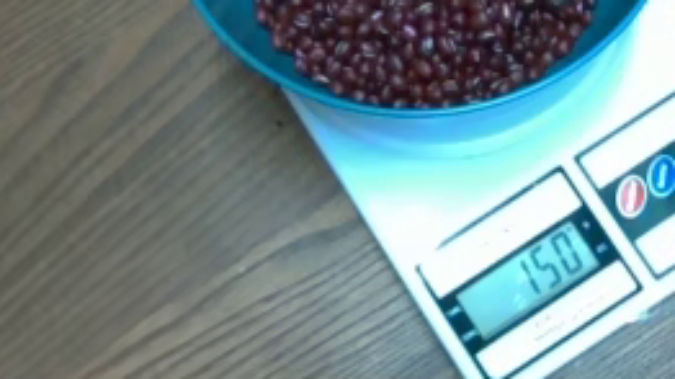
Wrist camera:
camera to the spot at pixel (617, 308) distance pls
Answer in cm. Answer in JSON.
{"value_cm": 30.5}
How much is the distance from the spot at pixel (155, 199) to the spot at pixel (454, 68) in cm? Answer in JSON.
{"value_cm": 14.2}
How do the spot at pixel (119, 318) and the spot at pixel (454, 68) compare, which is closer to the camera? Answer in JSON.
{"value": "spot at pixel (454, 68)"}
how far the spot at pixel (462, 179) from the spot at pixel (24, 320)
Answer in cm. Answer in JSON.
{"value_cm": 18.9}
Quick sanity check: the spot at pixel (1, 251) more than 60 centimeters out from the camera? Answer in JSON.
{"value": false}
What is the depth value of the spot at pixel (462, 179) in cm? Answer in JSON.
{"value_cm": 31.9}
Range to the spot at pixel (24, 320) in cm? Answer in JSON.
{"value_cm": 35.9}
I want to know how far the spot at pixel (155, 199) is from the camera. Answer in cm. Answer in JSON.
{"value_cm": 36.1}
